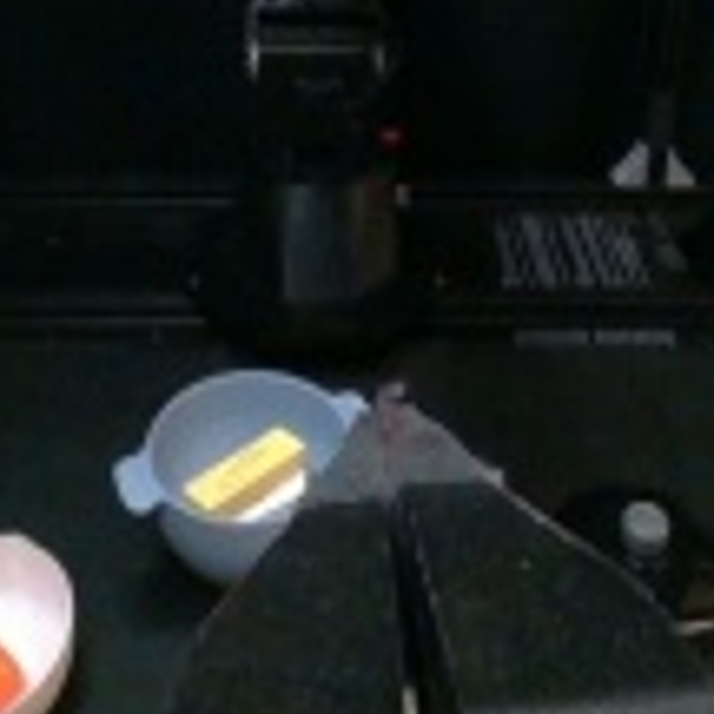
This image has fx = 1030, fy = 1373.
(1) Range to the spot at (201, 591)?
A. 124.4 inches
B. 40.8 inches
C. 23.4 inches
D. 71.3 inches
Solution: C
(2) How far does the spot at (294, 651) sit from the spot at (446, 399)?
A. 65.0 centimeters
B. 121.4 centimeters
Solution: A
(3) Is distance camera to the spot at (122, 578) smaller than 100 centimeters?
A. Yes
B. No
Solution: A
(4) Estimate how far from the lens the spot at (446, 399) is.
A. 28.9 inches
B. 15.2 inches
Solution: A
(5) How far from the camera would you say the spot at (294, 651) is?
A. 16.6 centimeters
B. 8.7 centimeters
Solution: B
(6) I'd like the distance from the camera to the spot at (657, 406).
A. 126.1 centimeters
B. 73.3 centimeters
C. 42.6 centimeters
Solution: B
